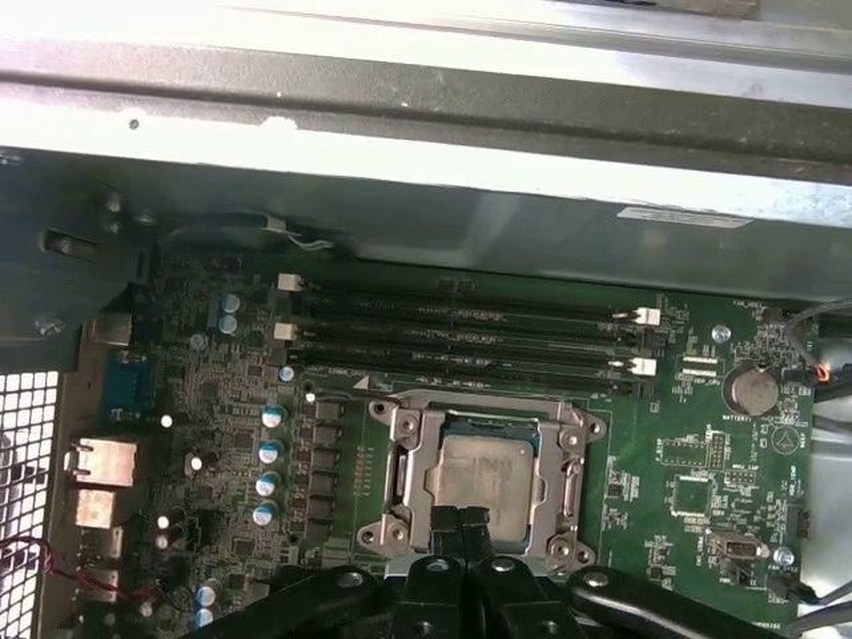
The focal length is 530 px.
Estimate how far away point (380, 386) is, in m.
0.230
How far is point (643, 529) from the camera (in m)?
0.229
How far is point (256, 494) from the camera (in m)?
0.227
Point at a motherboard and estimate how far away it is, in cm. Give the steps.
Pixel: (324, 398)
Edge pixels: (158, 445), (809, 435)
Span in the image = sqrt((809 - 158)^2 + (445 - 435)^2) = 651 px
Real span ≈ 28.3 cm
Distance = focal length * real span / span in the image = 530 * 28.3 / 651 = 23.0 cm
